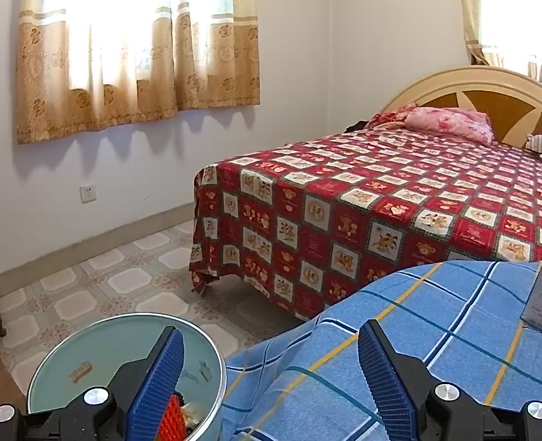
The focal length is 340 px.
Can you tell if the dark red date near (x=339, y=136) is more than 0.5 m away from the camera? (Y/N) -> No dark red date in view, so I can't say.
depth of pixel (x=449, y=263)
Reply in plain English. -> Maybe 0.468 m.
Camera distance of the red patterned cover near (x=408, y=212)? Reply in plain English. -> Estimated at 0.710 m.
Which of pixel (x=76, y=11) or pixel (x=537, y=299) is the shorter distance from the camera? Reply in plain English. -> Pixel (x=537, y=299) is closest.
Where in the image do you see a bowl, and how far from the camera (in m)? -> (x=81, y=372), 0.341 m
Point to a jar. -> I can't find the jar in this picture.
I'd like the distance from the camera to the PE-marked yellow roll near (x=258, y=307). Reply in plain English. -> I can't see the PE-marked yellow roll here.
